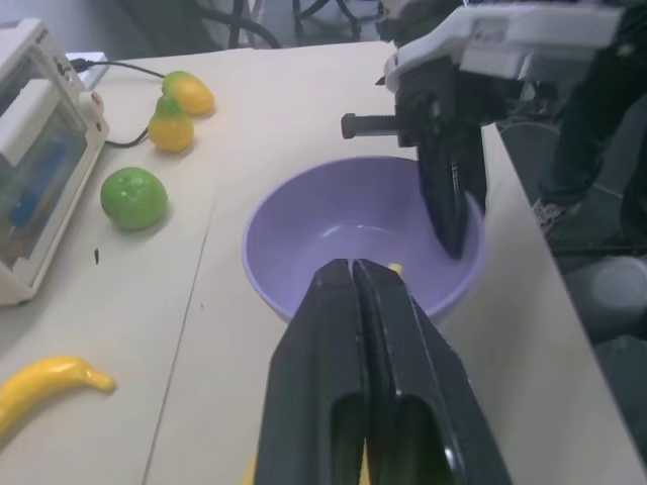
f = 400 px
The physical width of the green fruit at (133, 196) comes out to 68 millimeters.
The segment joining the yellow bottle at (48, 376) and the green fruit at (133, 196) has a length of 192 millimeters.
The yellow bottle at (48, 376) appears at a camera distance of 311 millimeters.
